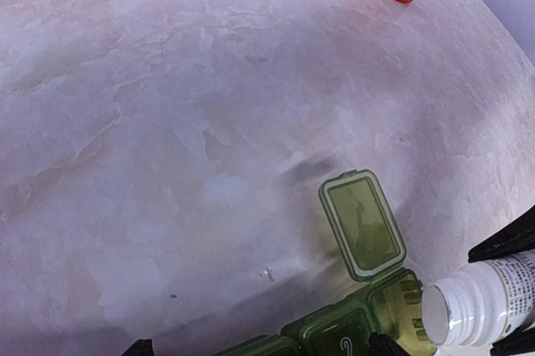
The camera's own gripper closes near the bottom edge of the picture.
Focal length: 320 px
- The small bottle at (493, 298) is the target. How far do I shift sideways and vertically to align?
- 7.8cm right and 2.0cm up should do it.
